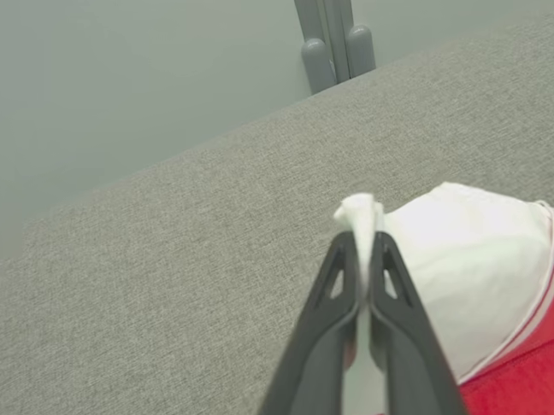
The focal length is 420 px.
**depth check: the spot at [269, 211] vs the spot at [389, 15], which is farther
(A) the spot at [269, 211]
(B) the spot at [389, 15]**
B

**What's the distance between the spot at [43, 97] and the spot at [269, 211]?
(A) 313.3 cm
(B) 43.3 cm
(C) 162.0 cm
(D) 83.7 cm**
B

**Estimate the real-world distance between the spot at [232, 403] and the spot at [212, 178].
(A) 29.0 cm
(B) 16.5 cm**
B

